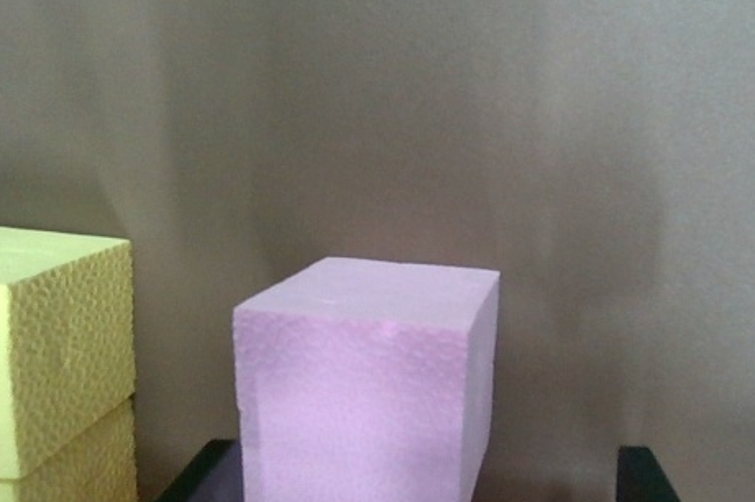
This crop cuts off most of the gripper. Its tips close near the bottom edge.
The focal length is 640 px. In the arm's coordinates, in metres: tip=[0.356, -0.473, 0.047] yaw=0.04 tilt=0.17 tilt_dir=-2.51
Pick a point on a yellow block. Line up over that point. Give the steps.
Yellow block: pixel (36, 309)
Spot straight below the gripper: (431, 478)
Error right in the image ≈ -0.116 m
Error up in the image ≈ 0.041 m
Image right, in the arm's axes = (cos(yaw), sin(yaw)) = (cos(0.04), sin(0.04)) = (0.999, 0.040)
Image up, in the arm's axes = (-sin(yaw), cos(yaw)) = (-0.040, 0.999)
Move = error right × image right + error up × image up = -0.116 × (0.999, 0.040) + 0.041 × (-0.040, 0.999) = (-0.118, 0.036) m
Target = tip + move = (0.356, -0.473) + (-0.118, 0.036) = (0.238, -0.437) m
Length of the move = √((-0.118)² + 0.036²) = 0.123 m
Lined up to begin with (within 0.02 m)? 0.123 ≥ 0.02, so no
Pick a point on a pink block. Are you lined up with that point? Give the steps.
Pink block: pixel (361, 355)
Spot straight below the gripper: (431, 478)
Error right in the image ≈ -0.015 m
Error up in the image ≈ 0.037 m
Image right, in the arm's axes = (cos(yaw), sin(yaw)) = (cos(0.04), sin(0.04)) = (0.999, 0.040)
Image up, in the arm's axes = (-sin(yaw), cos(yaw)) = (-0.040, 0.999)
Move = error right × image right + error up × image up = -0.015 × (0.999, 0.040) + 0.037 × (-0.040, 0.999) = (-0.016, 0.036) m
Target = tip + move = (0.356, -0.473) + (-0.016, 0.036) = (0.340, -0.437) m
Length of the move = √((-0.016)² + 0.036²) = 0.039 m
Lined up (within 0.02 m)? 0.039 ≥ 0.02, so no
